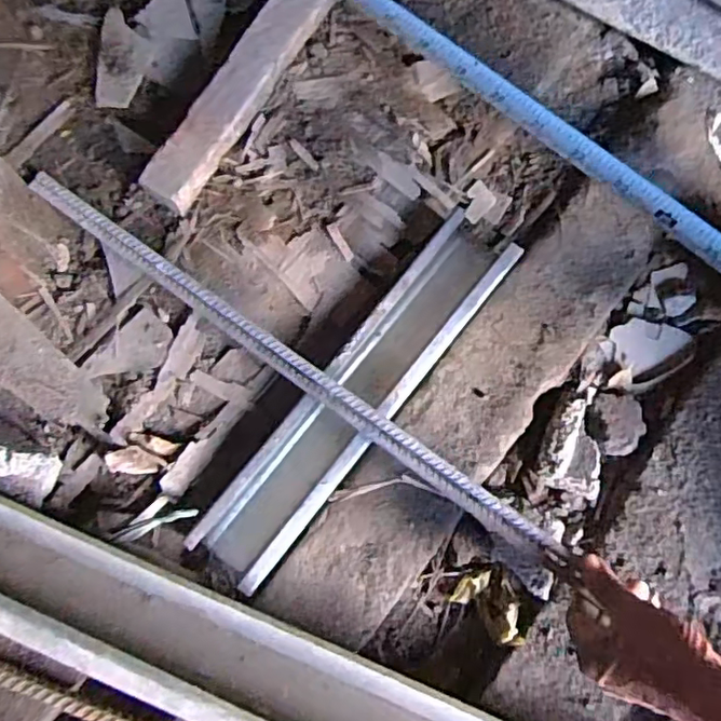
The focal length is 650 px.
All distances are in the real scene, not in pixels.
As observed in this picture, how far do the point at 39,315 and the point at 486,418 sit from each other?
44.1 cm

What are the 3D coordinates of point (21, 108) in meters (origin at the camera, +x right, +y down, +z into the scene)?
(-0.337, -0.250, 0.643)

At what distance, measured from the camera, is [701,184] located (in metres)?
0.648

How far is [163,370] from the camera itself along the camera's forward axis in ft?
2.008

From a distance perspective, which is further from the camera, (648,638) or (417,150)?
(417,150)

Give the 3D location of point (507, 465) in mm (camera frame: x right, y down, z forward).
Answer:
(142, 101, 624)

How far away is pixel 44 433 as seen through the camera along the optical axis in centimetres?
60.2

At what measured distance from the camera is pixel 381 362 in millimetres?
624

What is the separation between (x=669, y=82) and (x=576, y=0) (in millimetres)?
126

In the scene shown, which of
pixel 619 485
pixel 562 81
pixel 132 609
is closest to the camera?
pixel 132 609

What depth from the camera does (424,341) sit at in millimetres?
632

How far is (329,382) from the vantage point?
0.575 m

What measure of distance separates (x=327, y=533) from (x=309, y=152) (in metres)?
0.370

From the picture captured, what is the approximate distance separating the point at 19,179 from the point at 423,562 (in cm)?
53.3

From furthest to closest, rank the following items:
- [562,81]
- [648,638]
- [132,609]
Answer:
[562,81], [132,609], [648,638]

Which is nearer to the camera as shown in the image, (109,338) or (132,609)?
(132,609)

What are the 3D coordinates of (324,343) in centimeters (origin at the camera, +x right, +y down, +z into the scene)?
(-3.4, -1.6, 61.8)

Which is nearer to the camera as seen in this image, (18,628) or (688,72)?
(18,628)

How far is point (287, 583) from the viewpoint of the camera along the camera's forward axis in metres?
0.574

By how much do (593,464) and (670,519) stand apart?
0.083 meters

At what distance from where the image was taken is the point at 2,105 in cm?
64.0

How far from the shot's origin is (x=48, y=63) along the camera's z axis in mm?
651

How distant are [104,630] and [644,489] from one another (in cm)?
49.3
